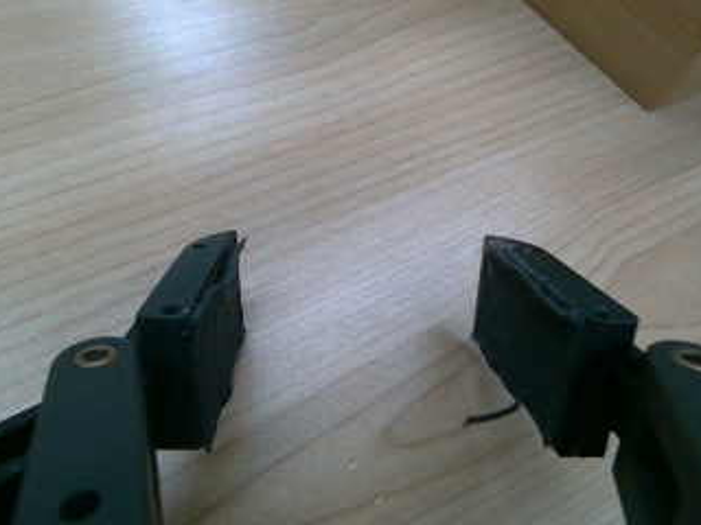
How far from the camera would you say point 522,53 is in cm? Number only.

17.1

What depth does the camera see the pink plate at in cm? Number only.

pink plate not found

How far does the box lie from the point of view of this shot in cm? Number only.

15.3

